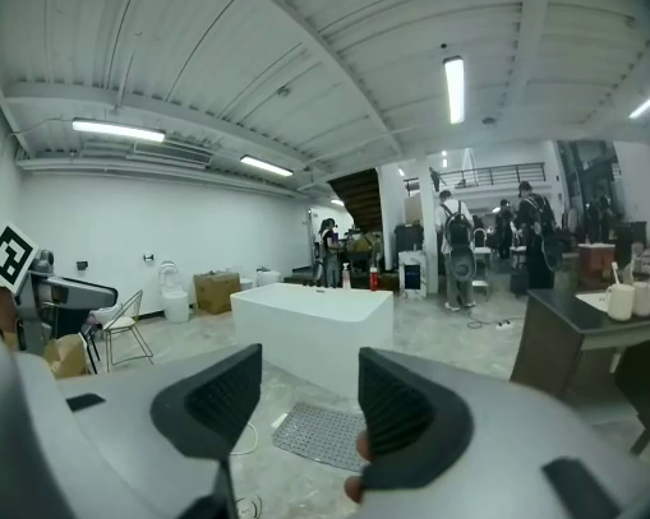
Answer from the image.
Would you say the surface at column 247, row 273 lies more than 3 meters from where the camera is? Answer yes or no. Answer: yes
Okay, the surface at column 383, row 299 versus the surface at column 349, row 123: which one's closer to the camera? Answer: The surface at column 383, row 299, it seems.
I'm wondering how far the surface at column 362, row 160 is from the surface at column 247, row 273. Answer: Approximately 3.65 meters.
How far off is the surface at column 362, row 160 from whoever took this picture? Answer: I'd estimate 3.93 meters.
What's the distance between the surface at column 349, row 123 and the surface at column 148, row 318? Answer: I'd say 4.60 meters.
